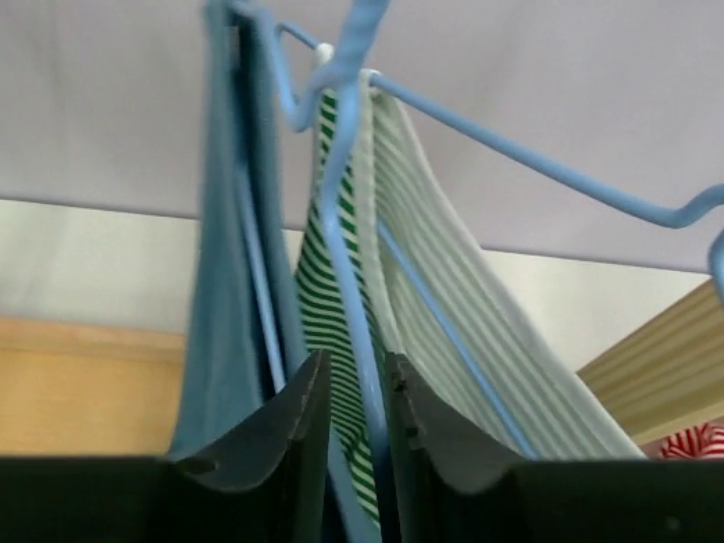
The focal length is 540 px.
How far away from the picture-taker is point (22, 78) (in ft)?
1.57

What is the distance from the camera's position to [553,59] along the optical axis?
42.8cm

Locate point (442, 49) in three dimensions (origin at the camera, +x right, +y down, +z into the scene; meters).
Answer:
(0.062, -0.171, 0.425)

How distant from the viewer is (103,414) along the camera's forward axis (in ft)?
1.72

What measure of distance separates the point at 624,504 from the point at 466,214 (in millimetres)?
606

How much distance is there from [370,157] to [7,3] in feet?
1.19

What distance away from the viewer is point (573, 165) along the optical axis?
1.772ft

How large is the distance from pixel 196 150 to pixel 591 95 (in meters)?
0.37

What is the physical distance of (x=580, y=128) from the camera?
495 millimetres

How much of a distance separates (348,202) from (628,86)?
0.33m

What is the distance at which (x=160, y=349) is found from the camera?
527 mm

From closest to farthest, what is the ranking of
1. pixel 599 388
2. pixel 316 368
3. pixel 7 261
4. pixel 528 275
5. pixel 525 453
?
1. pixel 316 368
2. pixel 525 453
3. pixel 599 388
4. pixel 7 261
5. pixel 528 275

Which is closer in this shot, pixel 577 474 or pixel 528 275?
pixel 577 474

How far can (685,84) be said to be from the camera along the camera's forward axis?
446mm

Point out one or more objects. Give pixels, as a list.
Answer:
- blue hanger wire (339, 240)

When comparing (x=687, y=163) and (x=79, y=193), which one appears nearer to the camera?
(x=687, y=163)

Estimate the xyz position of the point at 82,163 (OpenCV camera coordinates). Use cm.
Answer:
(-29.2, -11.3, 57.3)

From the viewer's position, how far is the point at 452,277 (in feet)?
0.72
